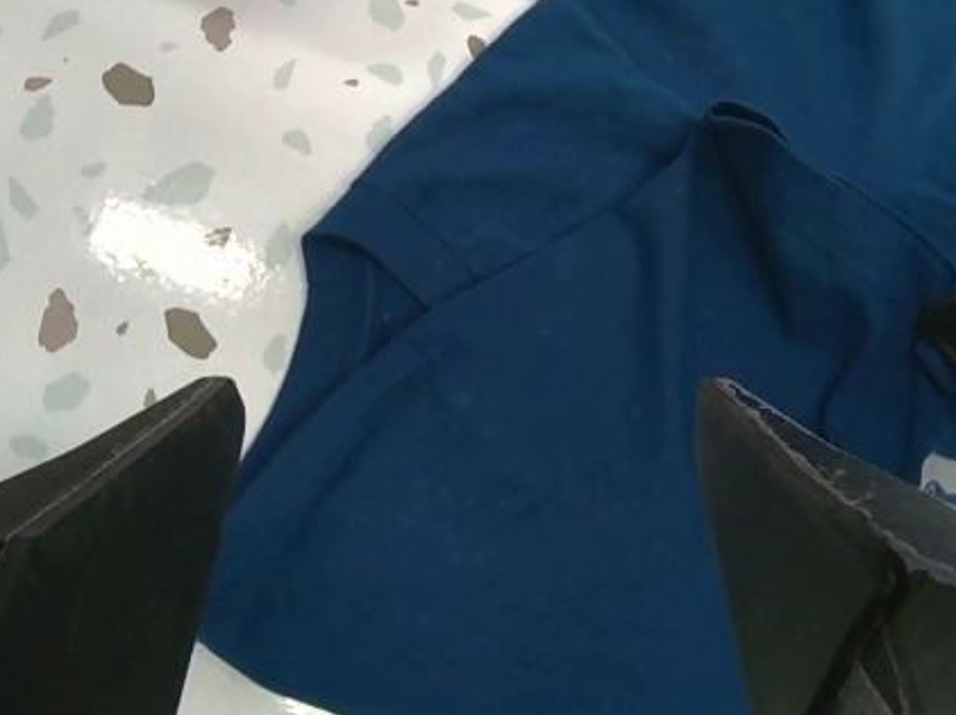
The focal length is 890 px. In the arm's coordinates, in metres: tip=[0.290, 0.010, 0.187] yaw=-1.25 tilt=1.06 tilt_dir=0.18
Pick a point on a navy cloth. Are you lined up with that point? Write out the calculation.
Navy cloth: at (693, 175)
Spot straight below the gripper: (369, 412)
Offset right in the image ≈ 0.129 m
Offset up in the image ≈ 0.095 m
Image right, in the arm's axes = (cos(yaw), sin(yaw)) = (cos(-1.25), sin(-1.25)) = (0.315, -0.949)
Image up, in the arm's axes = (-sin(yaw), cos(yaw)) = (0.949, 0.315)
Move = offset right × image right + offset up × image up = 0.129 × (0.315, -0.949) + 0.095 × (0.949, 0.315) = (0.131, -0.092) m
New position = tip + move = (0.290, 0.010) + (0.131, -0.092) = (0.421, -0.082) m
Length of the move = √(0.131² + (-0.092)²) = 0.160 m
Lined up (within 0.02 m)? 0.160 ≥ 0.02, so no
